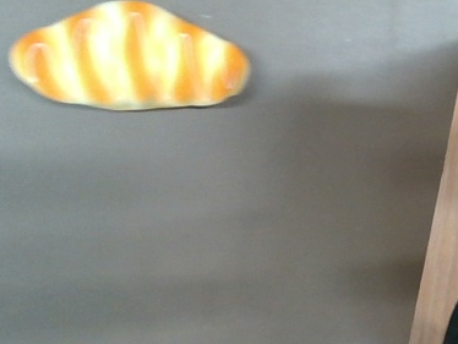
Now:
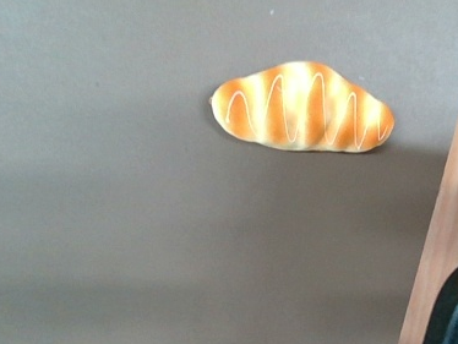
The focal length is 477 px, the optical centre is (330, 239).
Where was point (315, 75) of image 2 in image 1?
[129, 15]
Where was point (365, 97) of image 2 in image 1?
[202, 37]
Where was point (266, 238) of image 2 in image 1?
[125, 214]
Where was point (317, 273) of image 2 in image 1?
[193, 249]
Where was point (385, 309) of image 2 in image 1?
[280, 282]
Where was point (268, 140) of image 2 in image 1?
[91, 99]
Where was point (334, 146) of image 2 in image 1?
[176, 100]
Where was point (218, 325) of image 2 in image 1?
[89, 315]
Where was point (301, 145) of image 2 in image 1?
[134, 102]
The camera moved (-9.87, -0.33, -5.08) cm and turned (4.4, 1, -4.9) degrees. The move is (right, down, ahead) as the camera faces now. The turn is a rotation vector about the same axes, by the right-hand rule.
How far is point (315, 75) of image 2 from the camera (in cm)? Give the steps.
Same point in image 1: (129, 15)
Lens distortion: small
Corrected for the turn = (129, 15) rotated by (-4.4, -1, 4.9) degrees = (144, 41)
Disparity in x = 144 - 315 = -171 px
Pixels from centre = 144 - 330 = -186 px
Depth = (focal length * move right - pixels from centre * move ahead) / disparity = (477 * (-9.87) - (-186) * (-5.08)) / (-171) = (-4707.99 - 944.88) / (-171) = -5652.87 / (-171) = 33.1 cm
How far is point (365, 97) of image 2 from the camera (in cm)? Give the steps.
Same point in image 1: (202, 37)
Lens distortion: small
Corrected for the turn = (202, 37) rotated by (-4.4, -1, 4.9) degrees = (213, 68)
Disparity in x = 213 - 365 = -152 px
Pixels from centre = 213 - 330 = -117 px
Depth = (focal length * move right - pixels from centre * move ahead) / disparity = (477 * (-9.87) - (-117) * (-5.08)) / (-152) = (-4707.99 - 594.36) / (-152) = -5302.35 / (-152) = 34.9 cm
